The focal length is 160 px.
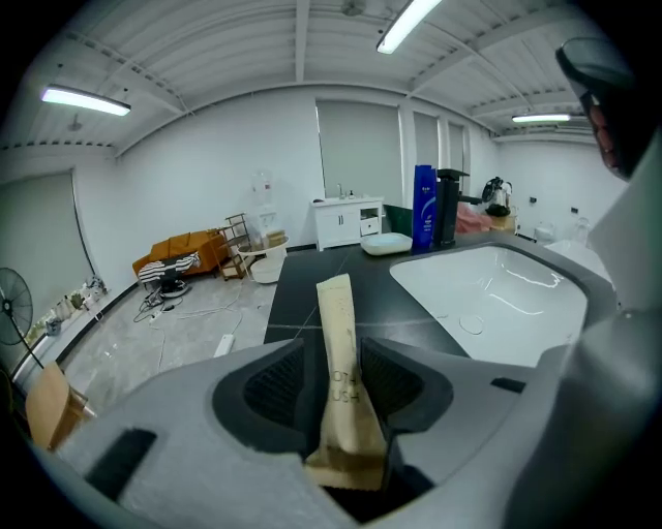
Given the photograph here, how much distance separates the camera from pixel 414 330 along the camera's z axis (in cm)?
15.9

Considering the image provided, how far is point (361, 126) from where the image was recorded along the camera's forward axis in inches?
83.76

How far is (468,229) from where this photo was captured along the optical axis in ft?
5.485

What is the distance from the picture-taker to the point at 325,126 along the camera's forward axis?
6.695ft

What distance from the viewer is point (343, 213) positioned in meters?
2.171

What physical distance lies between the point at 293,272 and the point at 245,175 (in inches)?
103.77

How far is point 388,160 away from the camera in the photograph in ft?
8.054

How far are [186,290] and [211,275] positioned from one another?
1.526 feet

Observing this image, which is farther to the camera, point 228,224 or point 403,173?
point 403,173

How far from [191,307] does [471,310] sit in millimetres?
2226

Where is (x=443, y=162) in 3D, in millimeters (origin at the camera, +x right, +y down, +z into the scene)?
(2396, -2165, 2568)

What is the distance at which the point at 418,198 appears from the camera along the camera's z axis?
30.9 centimetres

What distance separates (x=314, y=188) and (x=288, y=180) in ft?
1.494

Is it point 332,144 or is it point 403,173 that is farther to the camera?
point 403,173

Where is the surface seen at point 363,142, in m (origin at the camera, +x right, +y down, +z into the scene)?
(0.554, -2.088, 2.249)

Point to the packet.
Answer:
(335,331)

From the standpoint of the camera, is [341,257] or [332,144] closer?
[341,257]

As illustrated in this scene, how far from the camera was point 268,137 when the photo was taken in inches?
76.26
